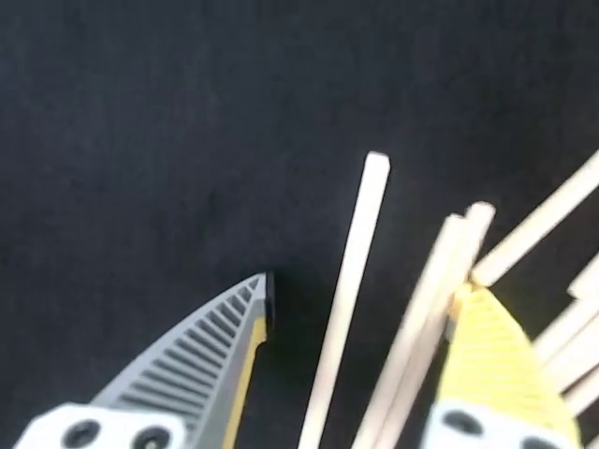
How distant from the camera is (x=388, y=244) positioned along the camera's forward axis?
0.418 ft

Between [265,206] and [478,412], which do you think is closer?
[478,412]

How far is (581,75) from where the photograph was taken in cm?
11.0

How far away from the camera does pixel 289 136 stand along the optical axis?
0.391 ft

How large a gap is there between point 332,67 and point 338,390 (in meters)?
0.104

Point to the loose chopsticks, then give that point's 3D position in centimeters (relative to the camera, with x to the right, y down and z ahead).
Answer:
(352, 300), at (2.0, 2.6, 13.4)

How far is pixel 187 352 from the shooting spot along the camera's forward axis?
95 millimetres

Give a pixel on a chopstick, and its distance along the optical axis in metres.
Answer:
(354, 270), 0.131 metres

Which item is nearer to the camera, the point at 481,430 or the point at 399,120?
the point at 481,430

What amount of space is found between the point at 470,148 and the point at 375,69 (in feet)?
0.111

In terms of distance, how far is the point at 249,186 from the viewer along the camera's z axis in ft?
0.410

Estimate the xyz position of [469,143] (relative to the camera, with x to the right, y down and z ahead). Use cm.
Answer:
(4.9, -2.1, 11.7)

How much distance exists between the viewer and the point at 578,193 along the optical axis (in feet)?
0.372

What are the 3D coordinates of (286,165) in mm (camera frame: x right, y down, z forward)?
(-1, -16, 122)

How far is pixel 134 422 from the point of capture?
73 mm

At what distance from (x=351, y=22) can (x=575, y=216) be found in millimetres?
81

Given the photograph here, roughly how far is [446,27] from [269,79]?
0.154ft

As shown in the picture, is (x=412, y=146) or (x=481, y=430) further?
(x=412, y=146)

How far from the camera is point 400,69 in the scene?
0.111 metres
